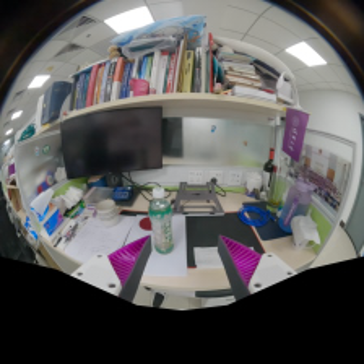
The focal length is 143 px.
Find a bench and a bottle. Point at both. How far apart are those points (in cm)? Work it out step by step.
Bench: pixel (205, 278), depth ≈ 32.1 cm
Bottle: pixel (161, 223), depth ≈ 35.5 cm
Difference across the image ≈ 19.8 cm
Depth difference = 35.5 - 32.1 = 3.4 cm
Total distance = √(difference across the image² + depth difference²) = √(19.8² + 3.4²) = 20.1 cm
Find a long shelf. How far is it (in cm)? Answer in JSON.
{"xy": [163, 101], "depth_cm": 49.0}
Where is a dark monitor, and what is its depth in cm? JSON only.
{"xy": [111, 140], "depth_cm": 61.1}
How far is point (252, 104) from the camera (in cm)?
43.7
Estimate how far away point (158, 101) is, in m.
0.48
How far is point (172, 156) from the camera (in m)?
0.79
